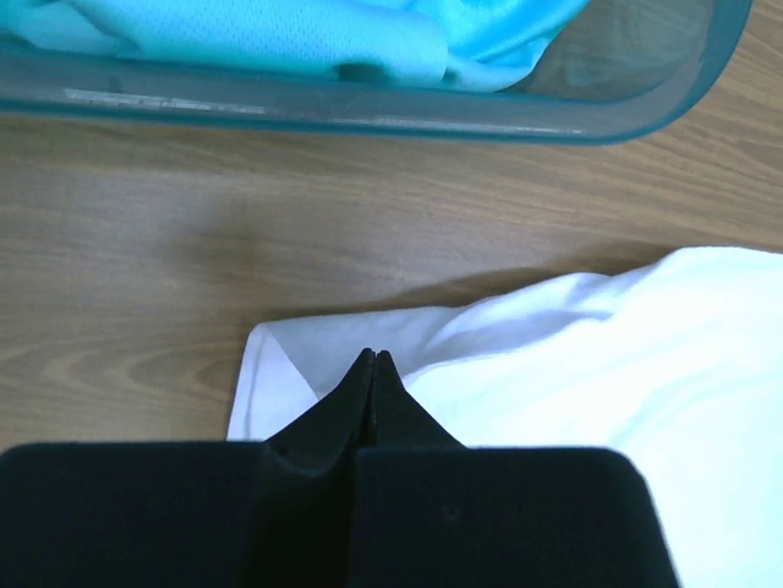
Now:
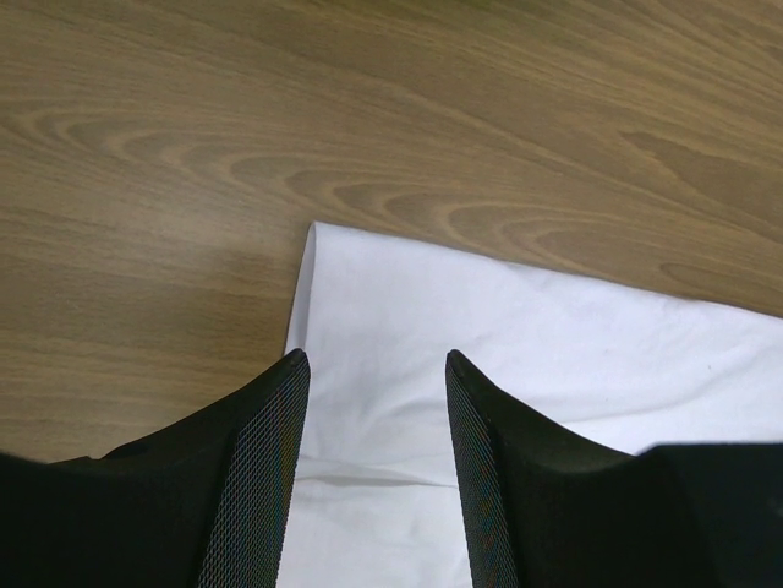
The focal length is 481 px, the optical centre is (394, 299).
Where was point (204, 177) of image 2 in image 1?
[100, 386]
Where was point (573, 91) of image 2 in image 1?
[523, 224]
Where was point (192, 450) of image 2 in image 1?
on the gripper
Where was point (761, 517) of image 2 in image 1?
on the gripper
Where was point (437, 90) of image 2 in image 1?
[367, 247]
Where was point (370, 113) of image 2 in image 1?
[289, 286]
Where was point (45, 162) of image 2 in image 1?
out of view
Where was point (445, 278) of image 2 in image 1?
hidden
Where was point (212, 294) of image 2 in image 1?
hidden
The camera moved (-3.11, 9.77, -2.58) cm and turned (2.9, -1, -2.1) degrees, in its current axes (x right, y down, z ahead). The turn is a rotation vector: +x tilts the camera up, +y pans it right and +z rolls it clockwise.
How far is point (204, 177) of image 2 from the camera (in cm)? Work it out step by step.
In image 1: (100, 386)
Lens distortion: small
Corrected for the turn = (100, 386) rotated by (-2.9, 1, 2.1) degrees = (105, 400)
Disparity in y = 400 - 177 = 223 px
Pixels from centre = 400 - 299 = 101 px
Depth = (focal length × move down - pixels from centre × move ahead) / disparity = (481 × 9.77 - 101 × (-2.58)) / 223 = (4699.37 - (-260.58)) / 223 = 4959.95 / 223 = 22.2 cm
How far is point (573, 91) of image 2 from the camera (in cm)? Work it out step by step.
In image 1: (523, 224)
Lens distortion: small
Corrected for the turn = (523, 224) rotated by (-2.9, 1, 2.1) degrees = (533, 253)
Disparity in y = 253 - 91 = 162 px
Pixels from centre = 253 - 299 = -46 px
Depth = (focal length × move down - pixels from centre × move ahead) / disparity = (481 × 9.77 - (-46) × (-2.58)) / 162 = (4699.37 - 118.68) / 162 = 4580.69 / 162 = 28.3 cm
